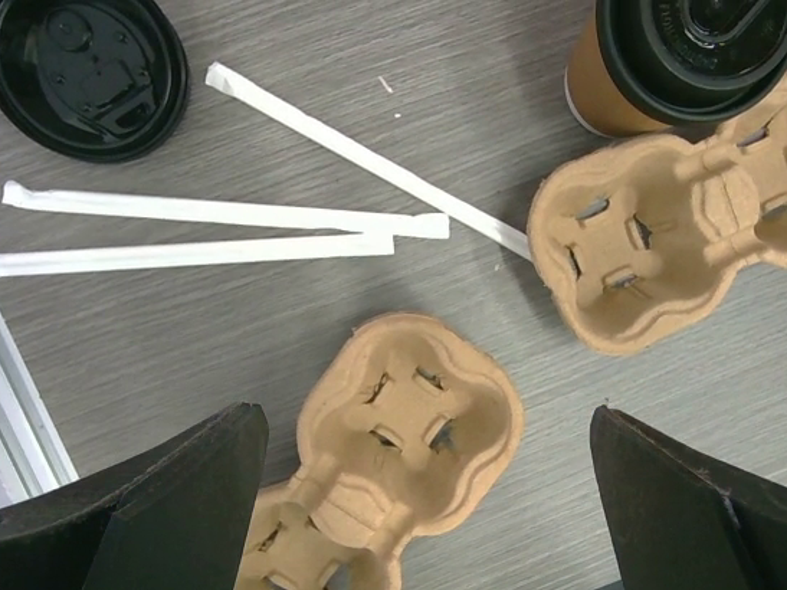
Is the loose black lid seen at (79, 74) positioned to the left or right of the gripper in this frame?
Left!
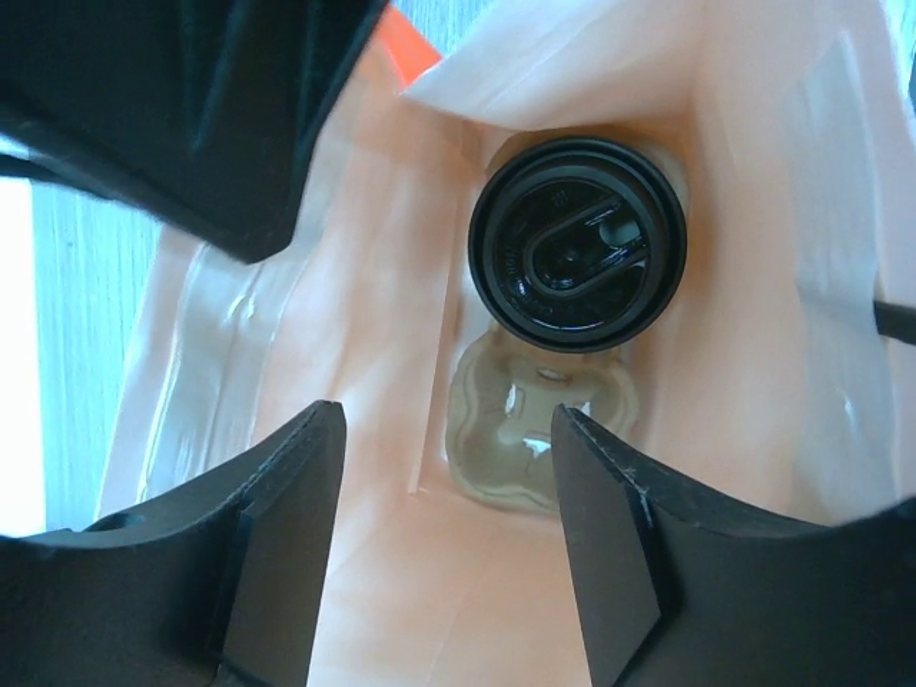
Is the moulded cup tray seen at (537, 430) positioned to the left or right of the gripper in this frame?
Right!
